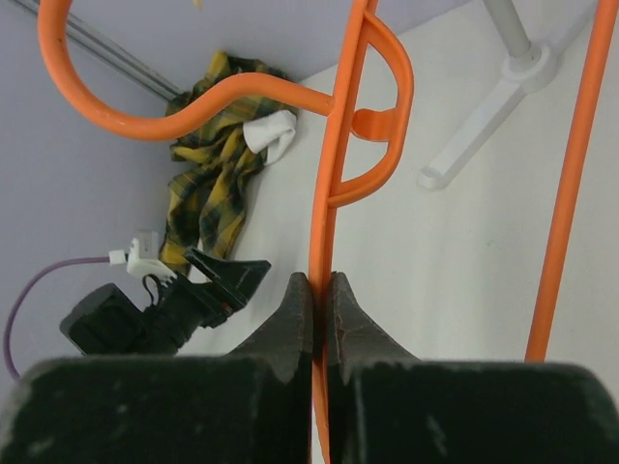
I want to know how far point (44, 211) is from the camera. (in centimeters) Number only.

75.0

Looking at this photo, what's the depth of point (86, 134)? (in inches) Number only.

32.1

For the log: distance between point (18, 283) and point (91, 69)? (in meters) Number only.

0.429

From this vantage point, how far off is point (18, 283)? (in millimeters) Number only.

709

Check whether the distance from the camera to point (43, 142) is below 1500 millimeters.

yes

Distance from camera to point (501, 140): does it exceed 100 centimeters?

no

